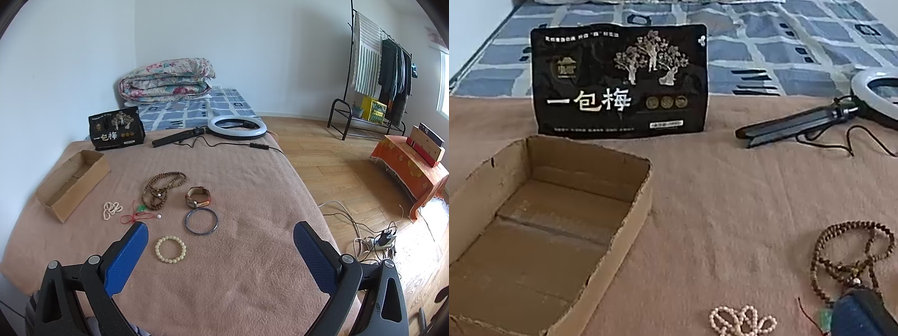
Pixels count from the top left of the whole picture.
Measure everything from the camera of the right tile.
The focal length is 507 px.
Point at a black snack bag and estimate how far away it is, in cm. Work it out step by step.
Position in the image: (619, 81)
Edges: (532, 82), (707, 79)
Apparent span = √((707 − 532)² + (82 − 79)²) = 175 px
Real span ≈ 23.7 cm
Depth = focal length × real span ÷ apparent span = 507 × 23.7 ÷ 175 = 68.7 cm
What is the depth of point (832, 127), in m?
0.71
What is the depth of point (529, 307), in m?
0.44
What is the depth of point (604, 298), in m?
0.46
